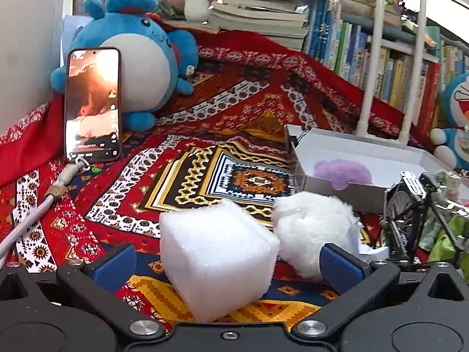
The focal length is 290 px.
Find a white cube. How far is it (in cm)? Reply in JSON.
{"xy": [218, 260], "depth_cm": 14.8}
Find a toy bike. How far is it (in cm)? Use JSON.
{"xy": [418, 218], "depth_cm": 17.6}
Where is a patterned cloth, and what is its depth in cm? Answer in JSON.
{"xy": [193, 165], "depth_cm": 34.2}
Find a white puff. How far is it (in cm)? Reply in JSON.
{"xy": [312, 230], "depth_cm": 20.0}
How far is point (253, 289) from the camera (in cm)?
16.3
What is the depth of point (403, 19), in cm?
50.1
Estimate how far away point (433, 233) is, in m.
0.236
